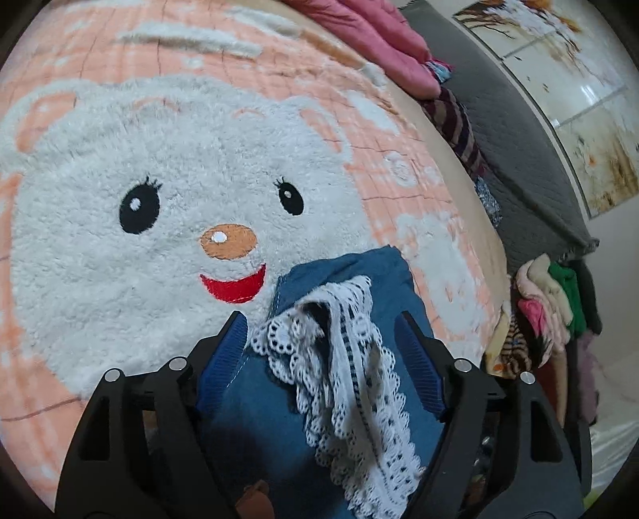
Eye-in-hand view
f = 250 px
what depth is point (414,185) at
1. 36.0 centimetres
2. 71.8 centimetres
1. 36.0 centimetres
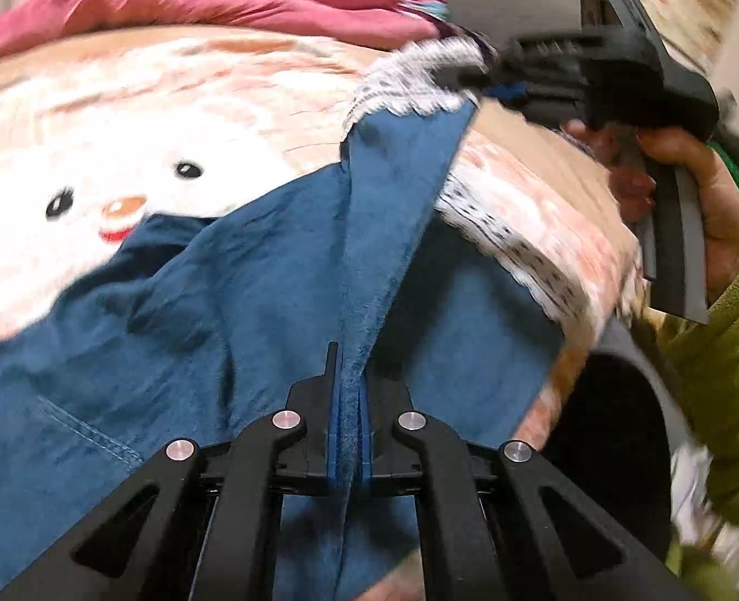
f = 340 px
what depth is point (639,271) at
1. 84.3 centimetres
2. 60.1 centimetres
2. 60.1 centimetres
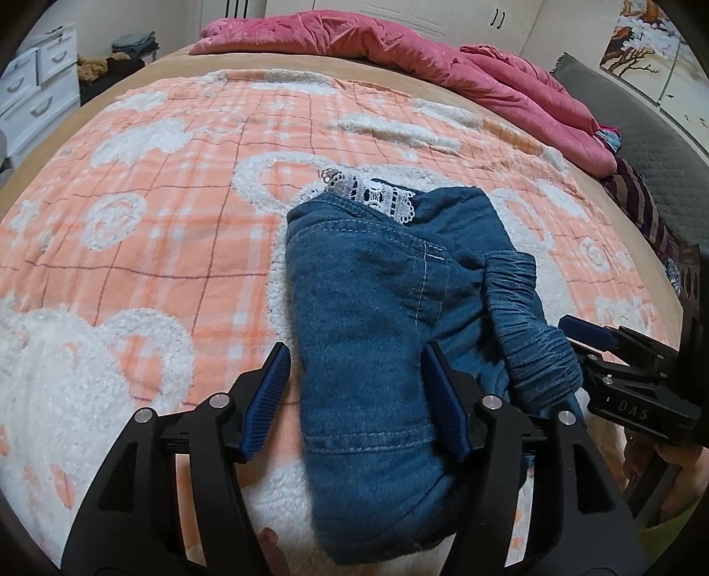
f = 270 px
what depth is point (556,151) at
1. 94.8 centimetres
2. 46.5 centimetres
3. 22.8 centimetres
4. 11.2 centimetres
2. 46.5 centimetres
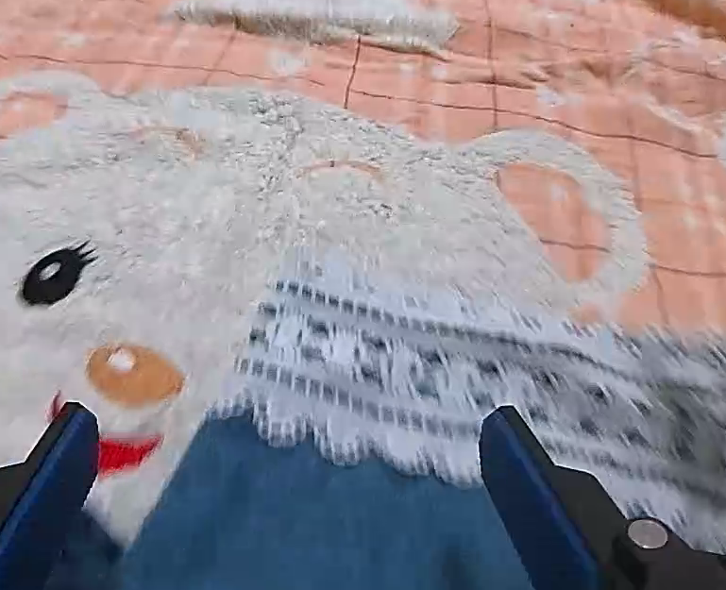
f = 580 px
what depth is point (365,576) at
1. 5.5 centimetres
2. 3.5 centimetres
3. 8.8 centimetres
4. 14.0 centimetres
4. 14.0 centimetres
